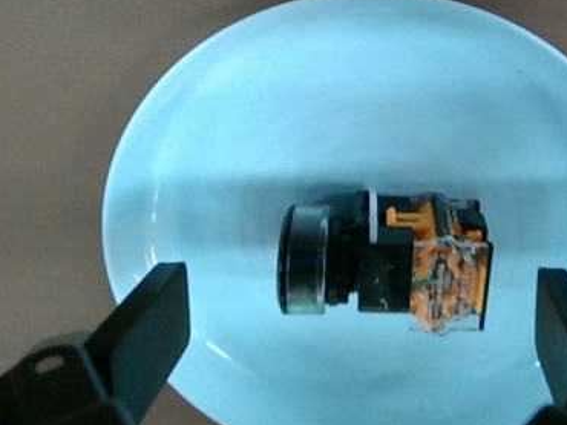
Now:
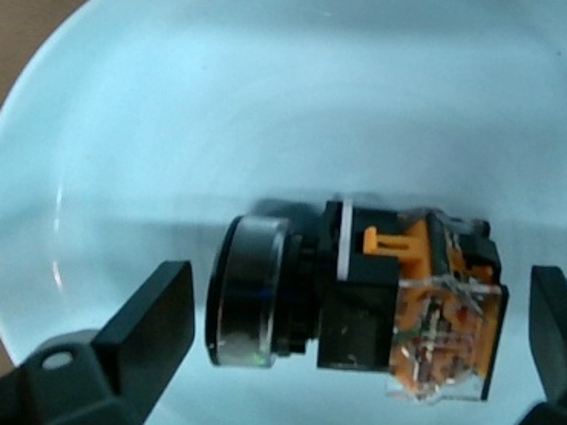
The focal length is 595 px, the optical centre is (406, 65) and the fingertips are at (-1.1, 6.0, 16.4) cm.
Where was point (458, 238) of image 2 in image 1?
[456, 212]
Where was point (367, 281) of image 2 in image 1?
[392, 243]
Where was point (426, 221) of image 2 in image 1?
[431, 202]
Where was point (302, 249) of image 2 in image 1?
[342, 226]
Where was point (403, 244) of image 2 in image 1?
[415, 218]
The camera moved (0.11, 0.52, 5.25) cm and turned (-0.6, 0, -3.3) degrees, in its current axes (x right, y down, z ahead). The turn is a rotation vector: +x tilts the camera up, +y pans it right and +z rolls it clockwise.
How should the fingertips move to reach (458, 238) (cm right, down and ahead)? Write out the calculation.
Match in image 1: (456, 212)
Lens distortion: small
Without the rotation = (456, 212) rotated by (0.6, 0, 3.3) degrees = (448, 208)
Parallax in y = 208 - 238 = -30 px
Pixels from centre = 208 - 65 = 143 px
Depth = (focal length * move down - pixels from centre * move ahead) / parallax = (595 * 0.52 - 143 * 5.25) / (-30) = (309.4 - 750.75) / (-30) = -441.35 / (-30) = 14.7 cm
Right of the camera = (x - centre x) * depth / focal length = (458 - 406) * 14.7 / 595 = 1.3 cm
Down from the camera = (y - centre y) * depth / focal length = (238 - 65) * 14.7 / 595 = 4.3 cm
From the fingertips = (right, down, depth) - fingertips = (1.3, 4.3, 14.7) - (-1.1, 6.0, 16.4) = (2.4, -1.7, -1.7) cm
If I closed now, would that point be between the fingertips? no
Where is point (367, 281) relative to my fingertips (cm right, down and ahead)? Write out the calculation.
Match in image 1: (392, 243)
Lens distortion: small
Without the rotation = (392, 243) rotated by (0.6, 0, 3.3) degrees = (382, 235)
Parallax in y = 235 - 281 = -46 px
Pixels from centre = 235 - 65 = 170 px
Depth = (focal length * move down - pixels from centre * move ahead) / parallax = (595 * 0.52 - 170 * 5.25) / (-46) = (309.4 - 892.5) / (-46) = -583.1 / (-46) = 12.7 cm
Right of the camera = (x - centre x) * depth / focal length = (367 - 406) * 12.7 / 595 = -0.8 cm
Down from the camera = (y - centre y) * depth / focal length = (281 - 65) * 12.7 / 595 = 4.6 cm
From the fingertips = (right, down, depth) - fingertips = (-0.8, 4.6, 12.7) - (-1.1, 6.0, 16.4) = (0.3, -1.4, -3.7) cm
If I closed now, would that point be between the fingertips? maybe
